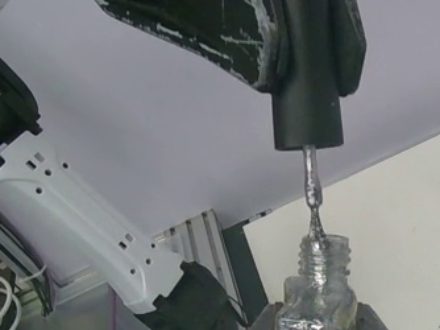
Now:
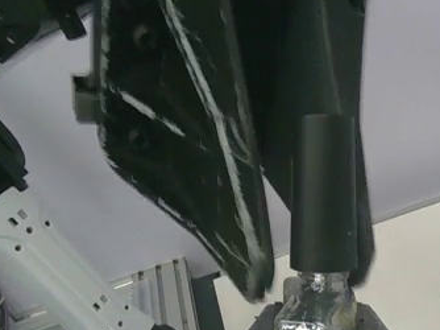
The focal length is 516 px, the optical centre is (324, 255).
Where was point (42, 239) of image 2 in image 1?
[62, 181]
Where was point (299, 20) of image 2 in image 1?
moved
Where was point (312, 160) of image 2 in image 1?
moved
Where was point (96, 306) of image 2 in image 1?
[122, 245]
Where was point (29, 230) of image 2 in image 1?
[48, 172]
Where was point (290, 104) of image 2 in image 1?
moved
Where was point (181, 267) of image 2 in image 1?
[210, 219]
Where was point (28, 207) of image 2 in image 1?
[44, 150]
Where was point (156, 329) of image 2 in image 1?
[185, 266]
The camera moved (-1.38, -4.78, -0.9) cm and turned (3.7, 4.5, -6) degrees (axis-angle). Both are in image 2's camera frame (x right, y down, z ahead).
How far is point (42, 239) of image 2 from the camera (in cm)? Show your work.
Match in image 1: (62, 181)
Lens distortion: small
Corrected for the turn = (62, 181) rotated by (-3.7, -4.5, 6) degrees = (19, 182)
Parallax in y = 182 - 239 = -57 px
Pixels from centre = 182 - 255 = -73 px
Depth = (focal length * move down - pixels from centre * move ahead) / parallax = (516 * (-4.78) - (-73) * (-0.9)) / (-57) = (-2466.48 - 65.7) / (-57) = -2532.18 / (-57) = 44.4 cm
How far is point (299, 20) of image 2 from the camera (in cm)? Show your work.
Match in image 1: it moved, so can't triangulate
Estimated depth ≈ 14.3 cm
